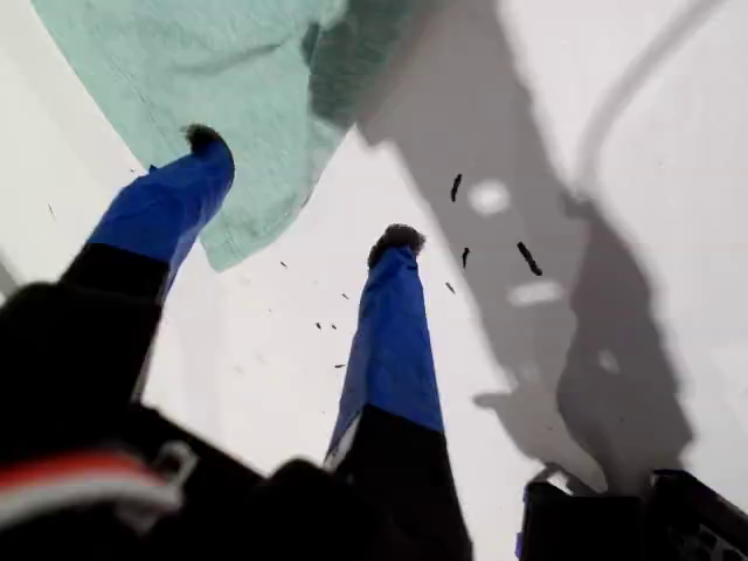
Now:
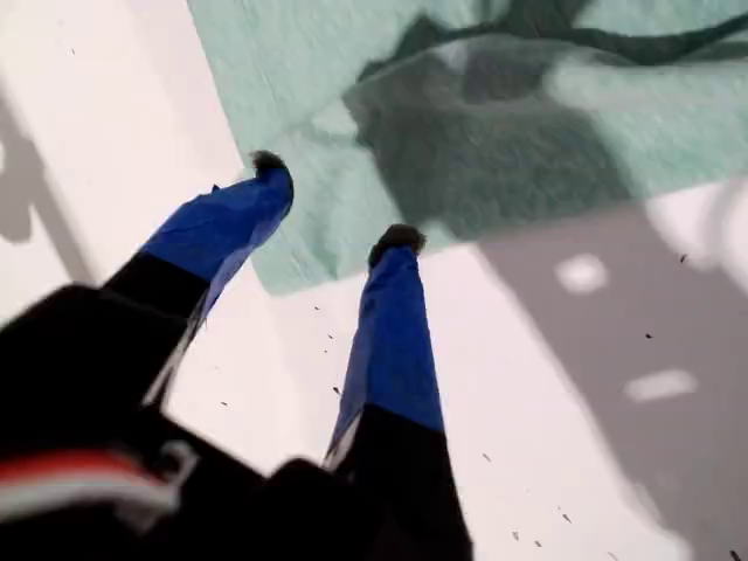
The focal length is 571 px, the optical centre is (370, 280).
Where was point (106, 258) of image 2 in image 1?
out of view
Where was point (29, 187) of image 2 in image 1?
out of view
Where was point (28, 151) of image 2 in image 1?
out of view
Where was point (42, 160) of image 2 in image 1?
out of view
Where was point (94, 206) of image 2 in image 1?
out of view
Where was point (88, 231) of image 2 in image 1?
out of view
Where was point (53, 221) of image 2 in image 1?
out of view
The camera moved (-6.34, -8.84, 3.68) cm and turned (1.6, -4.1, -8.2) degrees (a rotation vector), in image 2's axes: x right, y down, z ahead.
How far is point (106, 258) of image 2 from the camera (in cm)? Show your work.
In image 1: out of view, so can't triangulate
Depth ≈ 34.0 cm
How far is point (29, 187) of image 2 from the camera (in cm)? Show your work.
In image 1: out of view, so can't triangulate
Depth ≈ 35.6 cm
